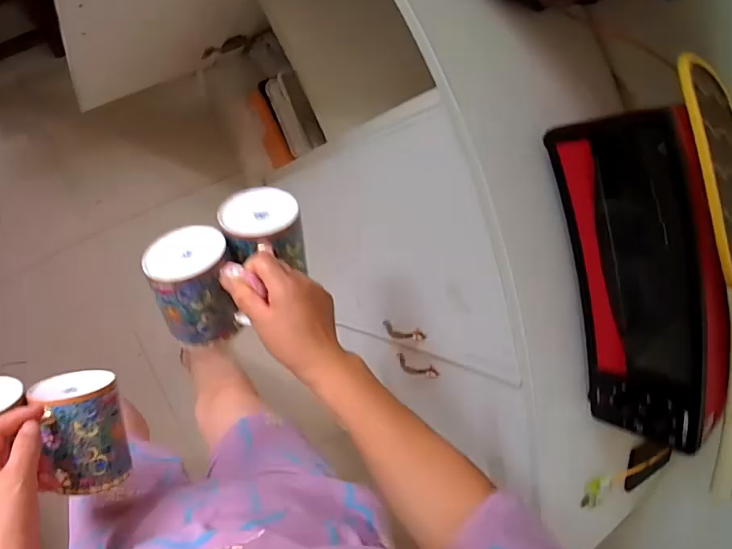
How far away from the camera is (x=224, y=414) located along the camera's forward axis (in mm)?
712

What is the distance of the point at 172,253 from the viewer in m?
0.470

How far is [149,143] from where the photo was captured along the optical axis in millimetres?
1123

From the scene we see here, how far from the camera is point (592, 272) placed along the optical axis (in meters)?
0.550

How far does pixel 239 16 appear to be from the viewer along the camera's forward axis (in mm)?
885

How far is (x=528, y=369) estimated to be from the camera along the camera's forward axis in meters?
0.575

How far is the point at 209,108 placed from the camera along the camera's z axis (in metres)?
1.192
